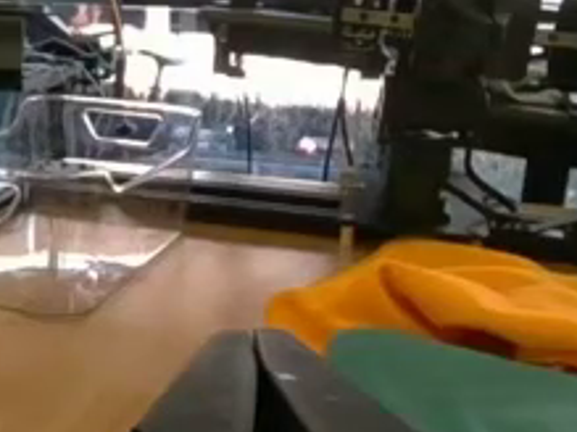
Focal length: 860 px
Of the point at column 206, row 359 and the point at column 557, row 219, the lower depth value goes to the point at column 206, row 359.
The camera sees the point at column 146, row 27 at a depth of three hundred eighteen centimetres.
From the point at column 259, row 425 to the point at column 154, row 209 it is sixty-six centimetres.
The z-distance from the camera to the point at column 259, row 425 is nine centimetres.
